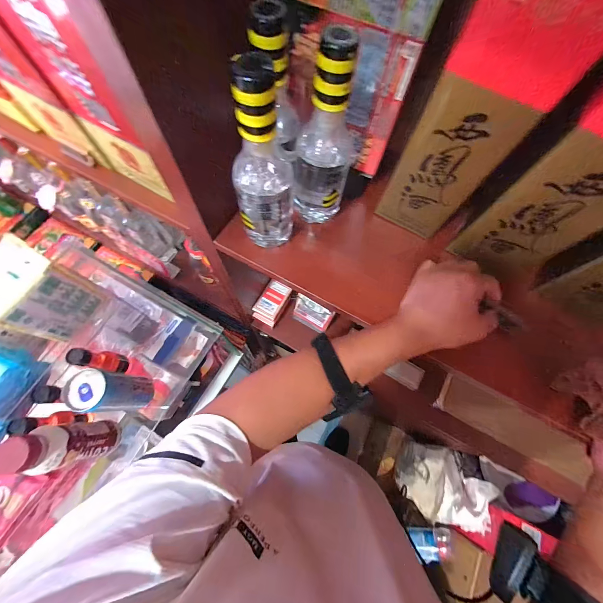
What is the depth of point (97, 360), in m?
0.433
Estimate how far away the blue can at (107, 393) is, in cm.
41.9
